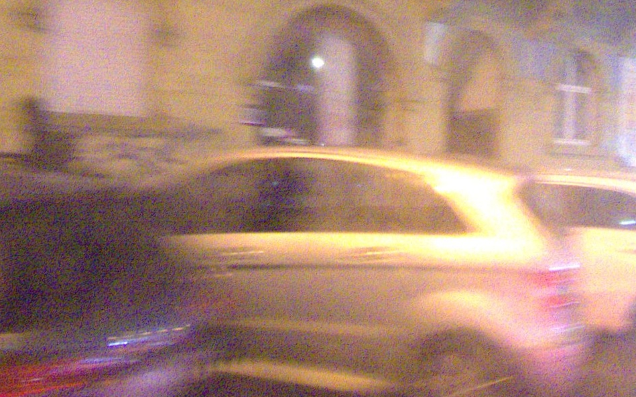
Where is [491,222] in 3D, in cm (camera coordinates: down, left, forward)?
(13, -95, 363)

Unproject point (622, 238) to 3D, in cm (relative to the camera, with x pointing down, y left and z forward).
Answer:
(32, -250, 543)

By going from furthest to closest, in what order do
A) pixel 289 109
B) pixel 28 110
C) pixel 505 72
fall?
pixel 289 109, pixel 505 72, pixel 28 110

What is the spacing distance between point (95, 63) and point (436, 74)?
5524 mm

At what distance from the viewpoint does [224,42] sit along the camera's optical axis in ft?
30.1

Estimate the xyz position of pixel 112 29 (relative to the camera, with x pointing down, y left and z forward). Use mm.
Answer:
(-2119, 2654, 8628)

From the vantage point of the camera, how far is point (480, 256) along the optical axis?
11.7ft

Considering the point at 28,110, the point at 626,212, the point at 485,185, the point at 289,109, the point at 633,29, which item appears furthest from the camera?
the point at 289,109

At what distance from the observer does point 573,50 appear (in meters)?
13.2

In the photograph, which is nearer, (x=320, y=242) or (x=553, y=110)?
(x=320, y=242)

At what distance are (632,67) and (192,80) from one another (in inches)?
376

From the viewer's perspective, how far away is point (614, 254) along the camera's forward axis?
5.41 metres

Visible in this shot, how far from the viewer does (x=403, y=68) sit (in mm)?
10830

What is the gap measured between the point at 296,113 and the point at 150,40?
687 centimetres

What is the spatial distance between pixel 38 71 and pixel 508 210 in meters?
6.38

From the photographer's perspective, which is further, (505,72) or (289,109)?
(289,109)

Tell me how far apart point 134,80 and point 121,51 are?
389 millimetres

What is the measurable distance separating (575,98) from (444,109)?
292cm

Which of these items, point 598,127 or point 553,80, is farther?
point 598,127

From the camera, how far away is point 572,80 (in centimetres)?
1324

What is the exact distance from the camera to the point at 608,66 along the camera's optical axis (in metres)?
13.4

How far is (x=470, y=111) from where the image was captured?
42.1ft

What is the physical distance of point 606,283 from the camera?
17.8 feet
